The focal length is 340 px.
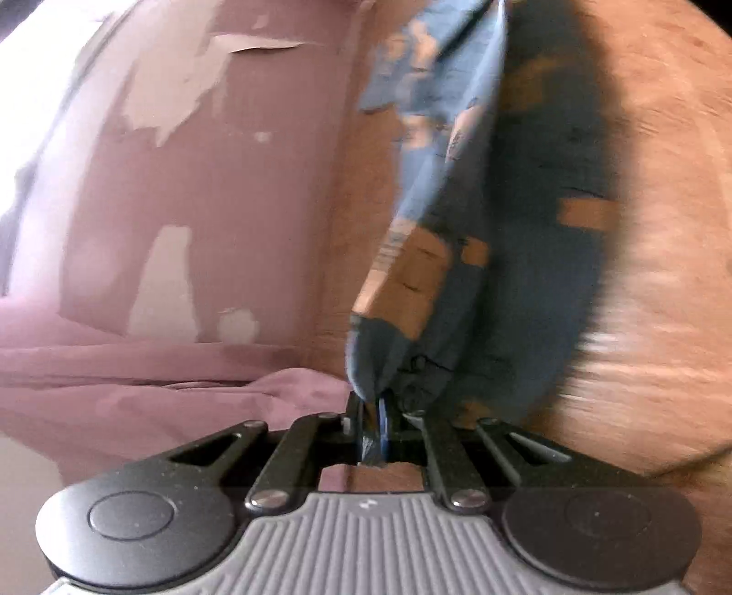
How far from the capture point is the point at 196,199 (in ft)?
1.683

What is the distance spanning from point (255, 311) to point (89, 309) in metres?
0.310

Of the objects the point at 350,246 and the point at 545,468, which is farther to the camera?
the point at 350,246

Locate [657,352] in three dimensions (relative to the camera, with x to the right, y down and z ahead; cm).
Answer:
(12.0, 1.7, 10.1)

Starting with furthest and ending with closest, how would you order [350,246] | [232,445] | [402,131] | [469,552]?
[350,246], [402,131], [232,445], [469,552]

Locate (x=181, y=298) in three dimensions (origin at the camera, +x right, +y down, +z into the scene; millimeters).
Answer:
(-312, -23, 500)

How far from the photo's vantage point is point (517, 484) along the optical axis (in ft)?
0.201

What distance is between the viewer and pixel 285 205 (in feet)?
1.884

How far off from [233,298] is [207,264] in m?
0.074

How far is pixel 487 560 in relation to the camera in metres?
0.041

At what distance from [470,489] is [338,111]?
64.4 centimetres

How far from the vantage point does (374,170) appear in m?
0.353

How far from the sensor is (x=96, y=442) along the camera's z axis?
36.9cm

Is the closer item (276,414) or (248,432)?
(248,432)

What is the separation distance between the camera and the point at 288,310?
22.33 inches

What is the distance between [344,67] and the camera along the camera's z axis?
58.9 centimetres

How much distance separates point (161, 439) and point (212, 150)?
19.47 inches

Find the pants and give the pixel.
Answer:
(462,256)
